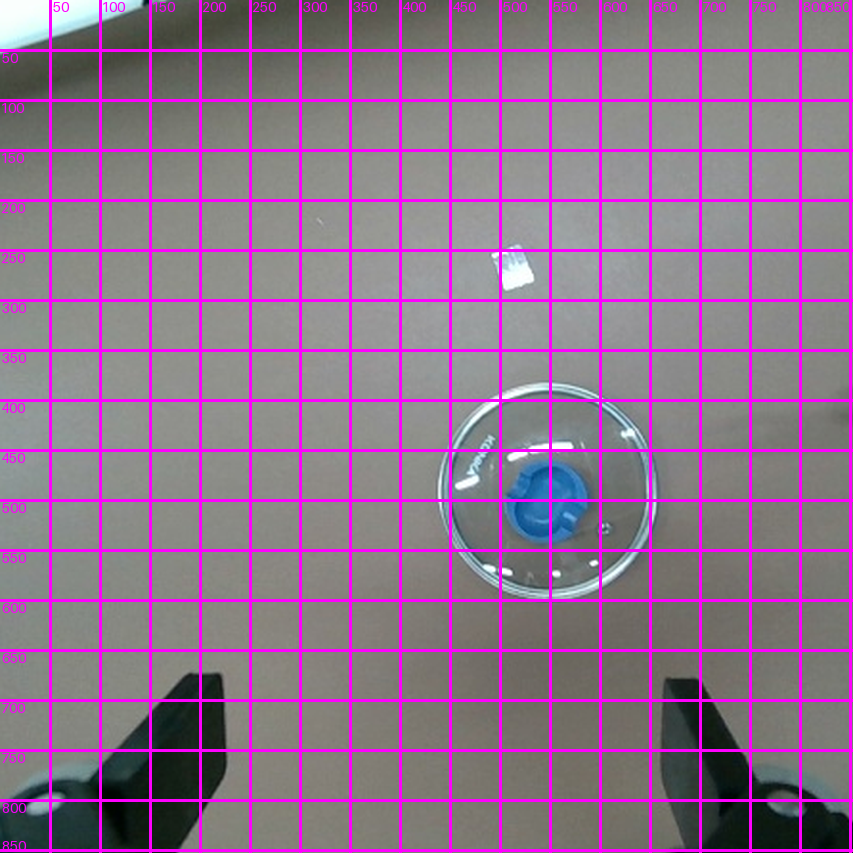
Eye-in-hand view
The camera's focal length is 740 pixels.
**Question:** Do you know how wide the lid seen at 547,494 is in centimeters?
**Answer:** 17 cm.

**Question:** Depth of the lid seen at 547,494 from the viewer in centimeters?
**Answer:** 55 cm.

